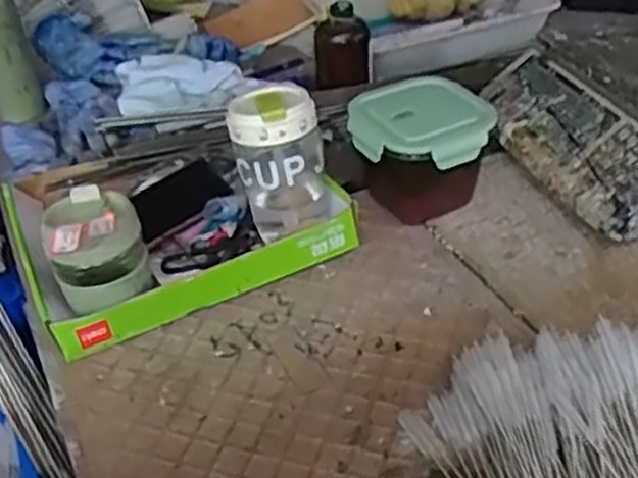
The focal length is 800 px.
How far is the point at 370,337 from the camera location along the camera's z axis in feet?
2.344

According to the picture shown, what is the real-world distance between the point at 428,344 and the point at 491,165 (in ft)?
0.933

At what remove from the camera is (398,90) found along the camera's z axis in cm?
85.5

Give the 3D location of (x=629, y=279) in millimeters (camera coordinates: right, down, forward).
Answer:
(292, 38, 739)

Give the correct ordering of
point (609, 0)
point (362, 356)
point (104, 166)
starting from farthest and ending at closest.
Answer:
point (609, 0)
point (104, 166)
point (362, 356)

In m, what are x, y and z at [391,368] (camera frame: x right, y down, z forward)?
(0.063, 0.111, 0.681)

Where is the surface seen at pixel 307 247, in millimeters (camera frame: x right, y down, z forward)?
(-10, 8, 746)

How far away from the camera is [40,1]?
1360 mm

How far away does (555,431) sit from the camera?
55.8 centimetres

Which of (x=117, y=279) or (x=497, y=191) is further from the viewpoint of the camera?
(x=497, y=191)

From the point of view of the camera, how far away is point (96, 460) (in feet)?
2.073

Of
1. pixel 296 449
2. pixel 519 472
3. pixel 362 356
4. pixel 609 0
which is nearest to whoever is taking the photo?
pixel 519 472

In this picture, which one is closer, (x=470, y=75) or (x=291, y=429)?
(x=291, y=429)

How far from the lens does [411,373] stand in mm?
675

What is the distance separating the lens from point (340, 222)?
0.755 meters

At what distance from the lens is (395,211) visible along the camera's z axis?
0.879 m

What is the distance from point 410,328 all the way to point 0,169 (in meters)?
0.616

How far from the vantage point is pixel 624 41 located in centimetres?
90.9

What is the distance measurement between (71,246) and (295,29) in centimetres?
73.9

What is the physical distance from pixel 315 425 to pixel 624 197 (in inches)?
14.52

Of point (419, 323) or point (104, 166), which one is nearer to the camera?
point (419, 323)

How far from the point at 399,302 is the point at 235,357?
0.162m

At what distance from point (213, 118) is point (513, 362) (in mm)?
493
